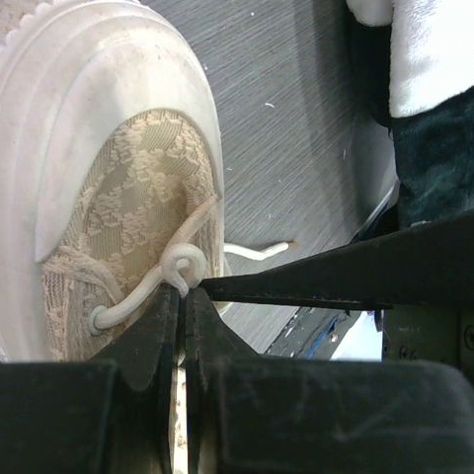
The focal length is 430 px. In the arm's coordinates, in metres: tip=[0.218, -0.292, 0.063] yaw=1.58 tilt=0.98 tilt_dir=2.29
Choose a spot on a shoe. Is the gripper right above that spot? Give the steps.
Shoe: at (77, 137)
Spot straight below the gripper: (179, 290)
Error right in the image: about -0.040 m
Error up in the image: about 0.054 m
Image right, in the arm's axes = (cos(yaw), sin(yaw)) = (cos(1.58), sin(1.58)) = (-0.009, 1.000)
Image up, in the arm's axes = (-sin(yaw), cos(yaw)) = (-1.000, -0.009)
Move = error right * image right + error up * image up = -0.040 * (-0.009, 1.000) + 0.054 * (-1.000, -0.009) = (-0.054, -0.040) m
New position = tip + move = (0.218, -0.292) + (-0.054, -0.040) = (0.164, -0.332) m
Length of the move = sqrt((-0.054)^2 + (-0.040)^2) = 0.067 m
Lined up (within 0.02 m)? 0.067 >= 0.02, so no
